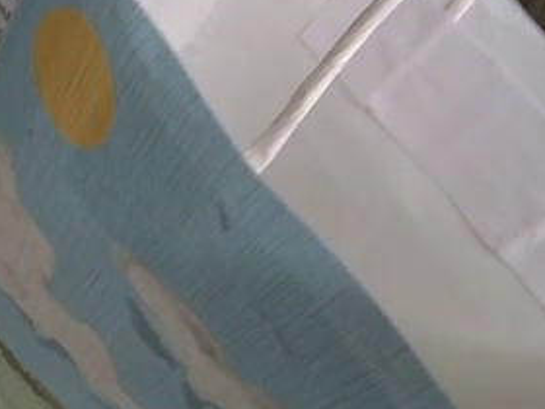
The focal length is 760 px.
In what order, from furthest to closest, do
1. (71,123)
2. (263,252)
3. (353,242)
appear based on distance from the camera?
(353,242)
(71,123)
(263,252)

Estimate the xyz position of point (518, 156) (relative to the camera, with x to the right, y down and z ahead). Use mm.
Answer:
(74, -14, 236)

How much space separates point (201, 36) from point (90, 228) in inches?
4.57

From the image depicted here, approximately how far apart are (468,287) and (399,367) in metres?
0.138

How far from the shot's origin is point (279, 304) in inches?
5.72

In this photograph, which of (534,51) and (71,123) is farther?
(534,51)

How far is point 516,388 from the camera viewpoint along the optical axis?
0.864ft

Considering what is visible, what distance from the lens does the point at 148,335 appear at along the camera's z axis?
0.588 feet

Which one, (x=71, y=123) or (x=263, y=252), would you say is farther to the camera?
(x=71, y=123)

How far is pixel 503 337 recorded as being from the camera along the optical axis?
0.263 m

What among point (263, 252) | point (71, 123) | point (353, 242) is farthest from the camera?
point (353, 242)

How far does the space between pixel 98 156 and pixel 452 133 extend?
0.126 metres

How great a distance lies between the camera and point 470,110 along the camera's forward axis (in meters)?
0.239

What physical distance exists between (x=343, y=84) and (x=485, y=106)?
48mm

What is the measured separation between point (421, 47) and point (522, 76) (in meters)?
0.031

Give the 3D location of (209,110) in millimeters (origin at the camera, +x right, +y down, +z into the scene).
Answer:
(-11, -17, 134)

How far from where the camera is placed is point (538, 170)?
234 mm

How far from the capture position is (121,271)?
17.4cm

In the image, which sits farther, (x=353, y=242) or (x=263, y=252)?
(x=353, y=242)

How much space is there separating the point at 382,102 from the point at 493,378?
4.05 inches

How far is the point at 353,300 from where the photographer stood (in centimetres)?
13.3

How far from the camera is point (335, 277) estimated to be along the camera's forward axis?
0.436 feet

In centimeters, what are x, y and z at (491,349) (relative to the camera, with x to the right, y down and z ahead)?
(7.5, 5.0, 26.6)
